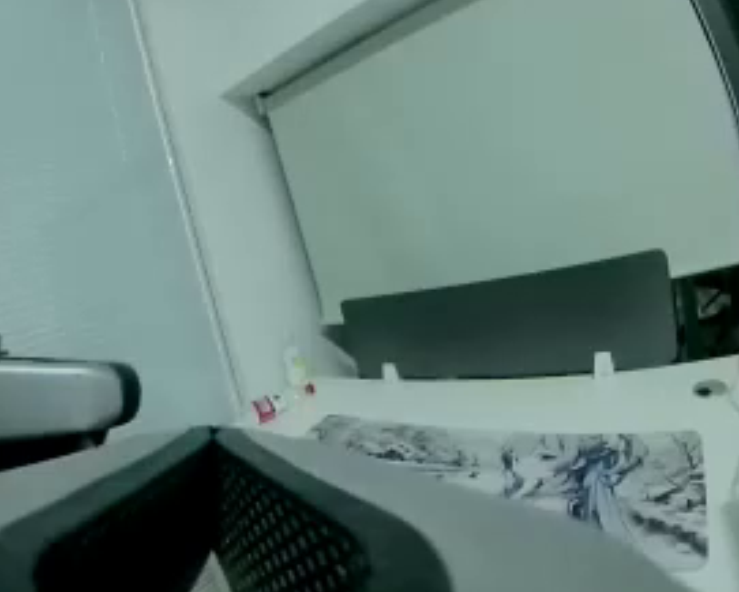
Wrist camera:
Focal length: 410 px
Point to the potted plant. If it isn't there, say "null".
null
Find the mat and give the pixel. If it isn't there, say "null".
(557, 467)
